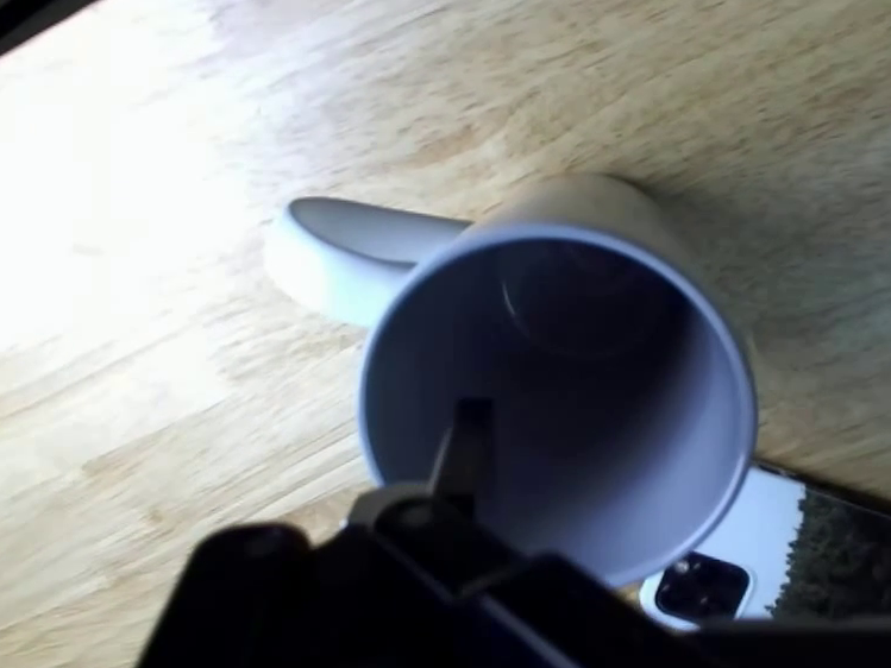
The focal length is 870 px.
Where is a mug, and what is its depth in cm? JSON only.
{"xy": [538, 309], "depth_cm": 30.6}
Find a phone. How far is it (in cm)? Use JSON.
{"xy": [819, 550], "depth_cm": 32.3}
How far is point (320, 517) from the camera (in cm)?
34.3
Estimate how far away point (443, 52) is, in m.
0.282
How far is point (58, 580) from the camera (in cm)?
36.0
